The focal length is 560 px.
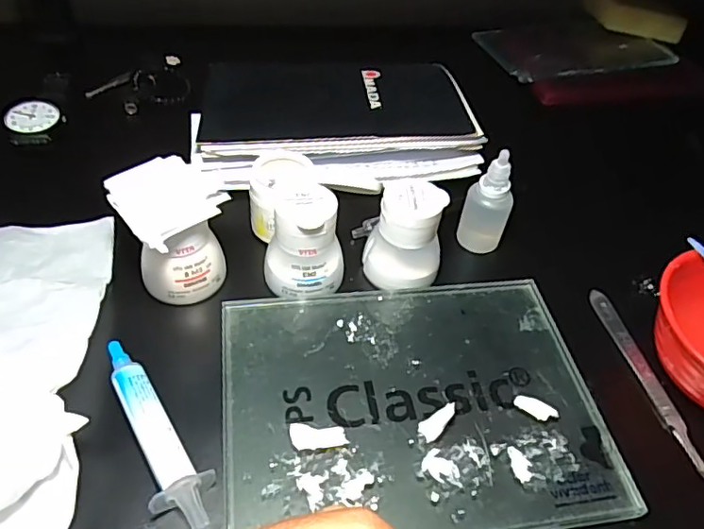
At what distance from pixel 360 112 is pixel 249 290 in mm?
167

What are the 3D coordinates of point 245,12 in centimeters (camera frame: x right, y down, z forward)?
(-11.5, -27.3, 60.8)

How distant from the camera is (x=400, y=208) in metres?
0.33

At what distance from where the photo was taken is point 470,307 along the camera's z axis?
35.5 cm

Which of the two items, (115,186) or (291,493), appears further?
(115,186)

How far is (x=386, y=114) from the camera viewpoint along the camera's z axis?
1.432 feet

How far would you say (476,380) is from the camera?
1.048 ft

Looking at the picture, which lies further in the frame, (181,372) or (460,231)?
(460,231)

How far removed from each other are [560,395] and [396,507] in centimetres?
11.6

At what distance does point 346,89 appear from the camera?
46.4cm

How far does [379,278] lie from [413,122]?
0.14m

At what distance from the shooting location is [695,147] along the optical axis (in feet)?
1.65

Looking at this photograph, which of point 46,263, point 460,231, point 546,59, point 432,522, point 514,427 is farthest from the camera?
point 546,59

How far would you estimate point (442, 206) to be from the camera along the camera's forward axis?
1.095 feet

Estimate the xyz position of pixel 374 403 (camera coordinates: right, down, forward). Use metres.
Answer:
(0.012, 0.075, 0.303)

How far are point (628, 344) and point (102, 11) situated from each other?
561 millimetres

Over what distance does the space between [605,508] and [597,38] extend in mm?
525

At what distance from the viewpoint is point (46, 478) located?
257mm

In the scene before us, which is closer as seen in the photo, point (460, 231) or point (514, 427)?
point (514, 427)

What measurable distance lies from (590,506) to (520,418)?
5.1 cm

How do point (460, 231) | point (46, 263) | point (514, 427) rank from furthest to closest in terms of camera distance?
point (460, 231) → point (46, 263) → point (514, 427)

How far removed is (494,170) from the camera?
359mm

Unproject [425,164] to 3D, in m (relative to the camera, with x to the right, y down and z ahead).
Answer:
(0.057, -0.077, 0.436)
